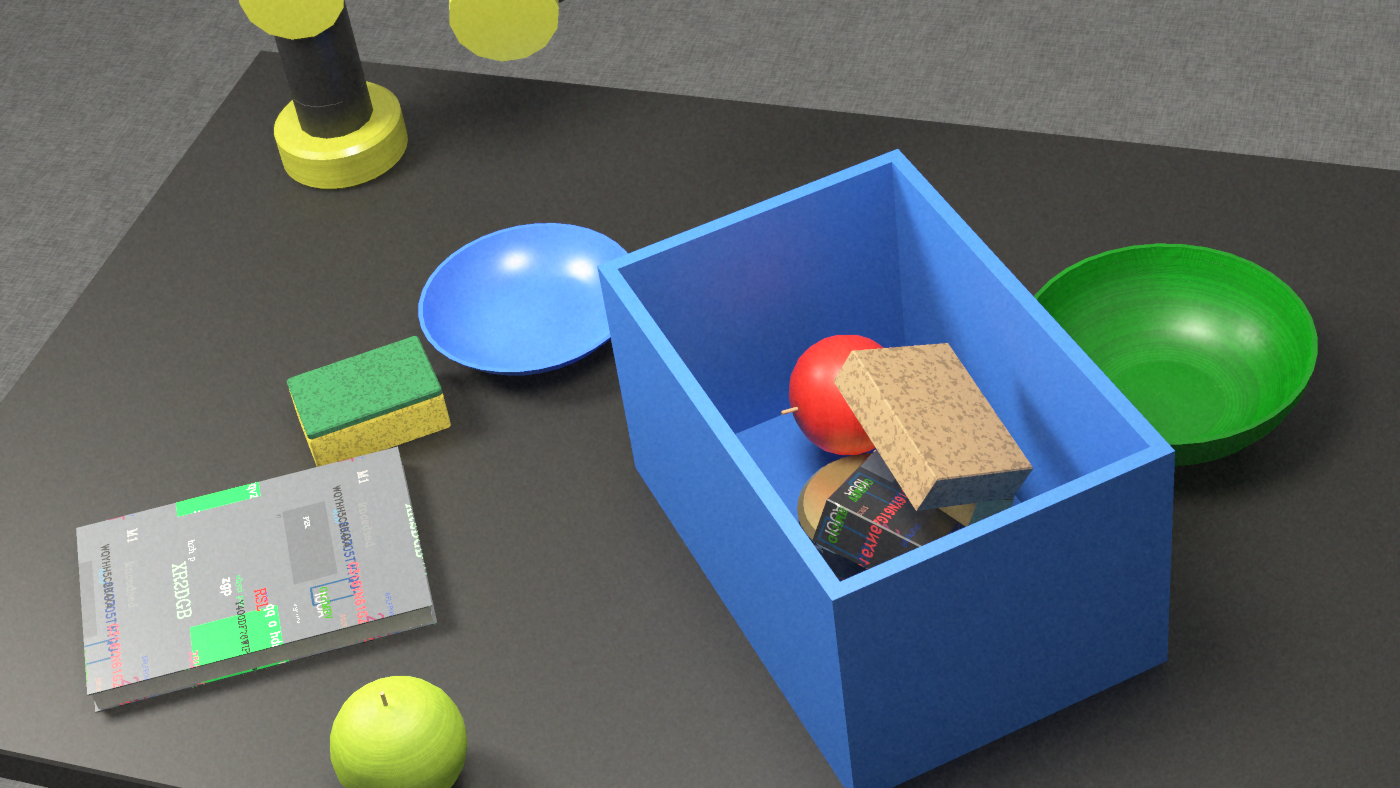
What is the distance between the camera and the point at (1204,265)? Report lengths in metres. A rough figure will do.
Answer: 1.5 m
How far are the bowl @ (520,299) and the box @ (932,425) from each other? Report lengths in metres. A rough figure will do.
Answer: 0.4 m
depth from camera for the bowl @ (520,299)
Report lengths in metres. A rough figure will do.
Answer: 1.6 m
